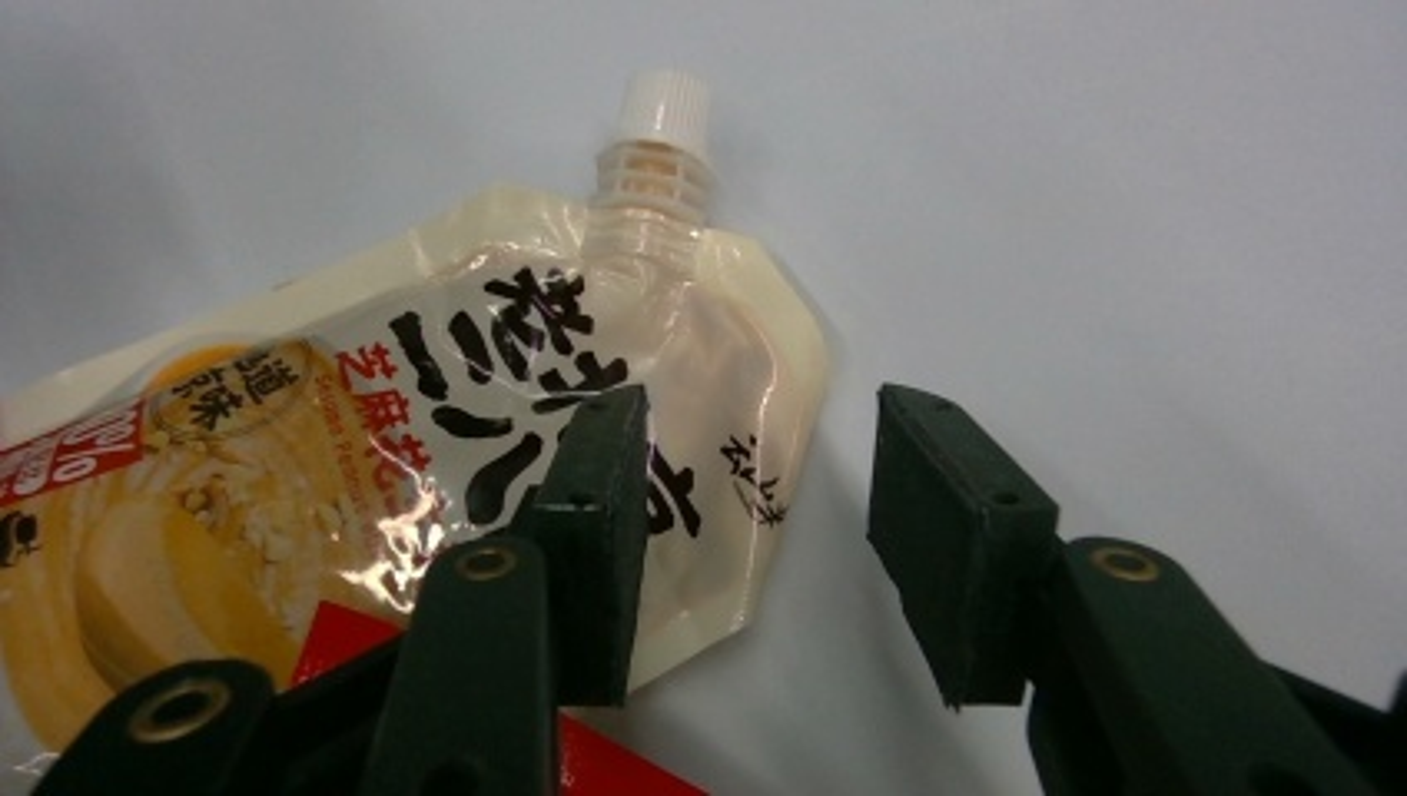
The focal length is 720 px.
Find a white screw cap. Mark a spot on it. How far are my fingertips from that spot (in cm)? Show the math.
Where the fingertips would meet: at (758, 452), depth ≈ 11.2 cm
White screw cap: at (665, 97), depth ≈ 13.0 cm
Ahead = object depth − fingertip depth = 13.0 − 11.2 = 1.8 cm
Right of the fingertips ≈ -1.5 cm
Down from the fingertips ≈ -6.3 cm
Total distance = √(ahead² + right² + down²) = √(1.8² + (-1.5)² + (-6.3)²) = 6.7 cm
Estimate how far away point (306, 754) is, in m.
0.057
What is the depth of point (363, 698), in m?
0.060
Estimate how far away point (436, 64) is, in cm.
16.6
